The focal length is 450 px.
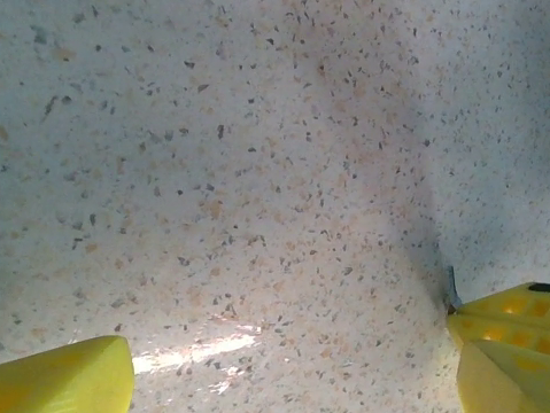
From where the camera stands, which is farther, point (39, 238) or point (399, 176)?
point (399, 176)

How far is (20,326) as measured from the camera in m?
0.114

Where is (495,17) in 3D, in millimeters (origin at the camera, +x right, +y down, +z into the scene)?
(113, -97, 222)

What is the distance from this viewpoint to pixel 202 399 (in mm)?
146

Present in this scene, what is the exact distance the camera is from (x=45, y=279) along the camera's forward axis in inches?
4.57

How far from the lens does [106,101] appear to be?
0.120 meters

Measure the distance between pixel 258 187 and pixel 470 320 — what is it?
12.5 cm

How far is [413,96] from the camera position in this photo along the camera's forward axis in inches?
7.55

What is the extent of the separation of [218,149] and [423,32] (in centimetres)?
11.3

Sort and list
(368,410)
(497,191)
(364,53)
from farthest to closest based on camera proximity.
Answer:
1. (497,191)
2. (368,410)
3. (364,53)

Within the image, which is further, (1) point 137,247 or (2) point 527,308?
(2) point 527,308

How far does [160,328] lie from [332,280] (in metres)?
0.069

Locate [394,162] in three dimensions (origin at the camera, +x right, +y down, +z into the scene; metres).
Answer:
(0.051, -0.019, 0.188)

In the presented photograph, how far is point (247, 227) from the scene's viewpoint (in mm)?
149

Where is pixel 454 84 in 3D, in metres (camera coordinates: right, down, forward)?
(0.085, -0.058, 0.207)

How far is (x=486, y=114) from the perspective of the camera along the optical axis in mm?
226

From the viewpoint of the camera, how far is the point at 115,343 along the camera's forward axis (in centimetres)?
8.8

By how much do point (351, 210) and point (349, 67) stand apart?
0.182 ft

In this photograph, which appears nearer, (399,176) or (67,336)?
(67,336)

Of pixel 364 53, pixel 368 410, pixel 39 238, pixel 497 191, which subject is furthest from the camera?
pixel 497 191

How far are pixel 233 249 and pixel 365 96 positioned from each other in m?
0.081

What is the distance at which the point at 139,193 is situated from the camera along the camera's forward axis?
0.419ft

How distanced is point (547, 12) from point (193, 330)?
266 mm
